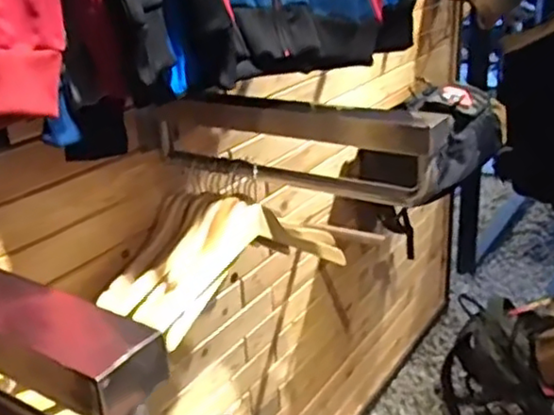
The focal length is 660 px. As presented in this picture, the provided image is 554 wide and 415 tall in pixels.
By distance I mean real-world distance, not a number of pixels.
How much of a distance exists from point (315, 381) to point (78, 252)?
91.9 centimetres

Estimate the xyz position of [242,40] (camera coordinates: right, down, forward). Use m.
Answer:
(-0.044, -0.212, 0.830)

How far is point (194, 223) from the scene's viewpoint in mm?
1054

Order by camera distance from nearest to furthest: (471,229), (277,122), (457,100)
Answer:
1. (277,122)
2. (457,100)
3. (471,229)

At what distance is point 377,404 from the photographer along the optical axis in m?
2.158

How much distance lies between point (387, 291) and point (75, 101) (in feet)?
5.063

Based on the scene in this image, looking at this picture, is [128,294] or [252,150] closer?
[128,294]

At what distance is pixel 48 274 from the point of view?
1.021 m

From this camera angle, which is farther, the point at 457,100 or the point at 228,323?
the point at 457,100

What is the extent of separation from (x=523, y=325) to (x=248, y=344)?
35.34 inches

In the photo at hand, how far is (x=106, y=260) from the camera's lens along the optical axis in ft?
3.448

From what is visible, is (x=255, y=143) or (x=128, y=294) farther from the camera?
(x=255, y=143)

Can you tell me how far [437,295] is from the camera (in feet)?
8.070

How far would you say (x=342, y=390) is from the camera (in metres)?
1.920

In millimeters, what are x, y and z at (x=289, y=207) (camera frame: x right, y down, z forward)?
(28, -1, 1482)

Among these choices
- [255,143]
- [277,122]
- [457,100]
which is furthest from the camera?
[457,100]

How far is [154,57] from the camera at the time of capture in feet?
2.244

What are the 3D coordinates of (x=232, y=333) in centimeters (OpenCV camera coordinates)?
(-9.4, 26.6, 138.3)

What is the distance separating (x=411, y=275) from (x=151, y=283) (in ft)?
4.438

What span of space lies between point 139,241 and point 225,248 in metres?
0.158

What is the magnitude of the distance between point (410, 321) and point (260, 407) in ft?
2.833

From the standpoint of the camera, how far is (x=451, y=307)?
2.586m

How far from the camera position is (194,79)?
0.753 metres
